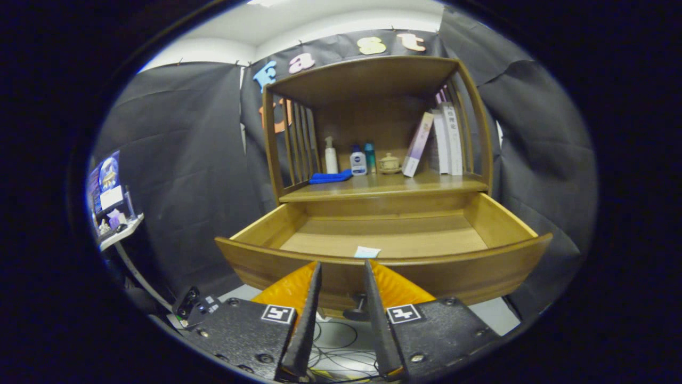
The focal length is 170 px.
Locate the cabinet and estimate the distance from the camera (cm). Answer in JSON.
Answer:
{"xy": [373, 134], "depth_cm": 65.5}

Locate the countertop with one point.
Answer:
[384,183]

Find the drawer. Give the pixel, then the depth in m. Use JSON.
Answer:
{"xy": [384, 234], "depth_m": 0.391}

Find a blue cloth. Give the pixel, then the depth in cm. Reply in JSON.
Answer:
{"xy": [330, 176], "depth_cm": 60.1}

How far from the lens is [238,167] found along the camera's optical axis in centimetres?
103.5

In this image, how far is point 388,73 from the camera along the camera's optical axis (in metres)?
0.364

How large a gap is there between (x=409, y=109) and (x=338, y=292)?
72.8cm

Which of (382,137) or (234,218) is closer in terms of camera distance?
(382,137)

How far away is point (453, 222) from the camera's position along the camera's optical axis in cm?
39.0

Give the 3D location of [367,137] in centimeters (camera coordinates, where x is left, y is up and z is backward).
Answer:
(-9.1, 26.7, -66.5)

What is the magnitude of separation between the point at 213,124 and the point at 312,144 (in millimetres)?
859

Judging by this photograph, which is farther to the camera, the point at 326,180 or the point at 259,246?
the point at 326,180

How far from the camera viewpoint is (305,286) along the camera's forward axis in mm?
97

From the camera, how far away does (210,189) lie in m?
0.857

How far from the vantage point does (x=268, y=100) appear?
15.13 inches

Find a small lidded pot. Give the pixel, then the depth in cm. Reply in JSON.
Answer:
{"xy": [390, 162], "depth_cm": 60.0}

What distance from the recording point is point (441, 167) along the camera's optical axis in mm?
481

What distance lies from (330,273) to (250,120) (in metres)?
1.319

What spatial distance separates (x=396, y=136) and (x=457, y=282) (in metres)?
0.639

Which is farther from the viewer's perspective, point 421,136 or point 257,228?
point 421,136

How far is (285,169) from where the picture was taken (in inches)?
39.60

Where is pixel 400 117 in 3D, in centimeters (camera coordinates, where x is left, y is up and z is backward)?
(-22.2, 36.2, -60.5)
